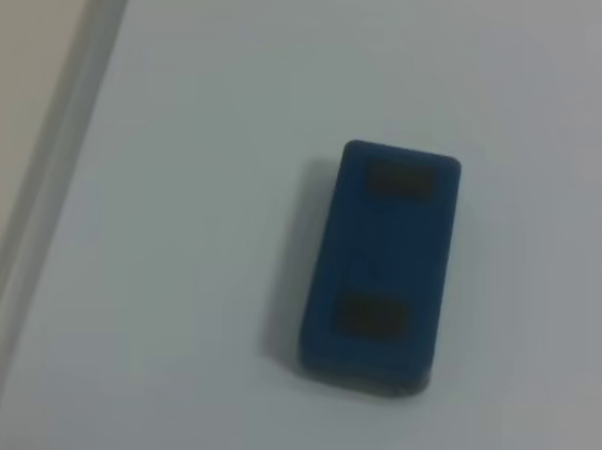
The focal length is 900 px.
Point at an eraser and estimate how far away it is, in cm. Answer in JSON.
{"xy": [381, 265], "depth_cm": 35.2}
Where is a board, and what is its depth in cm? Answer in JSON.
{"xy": [559, 60], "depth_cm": 44.3}
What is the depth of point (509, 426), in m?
0.358
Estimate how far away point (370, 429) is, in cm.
35.8
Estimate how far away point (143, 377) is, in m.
0.368
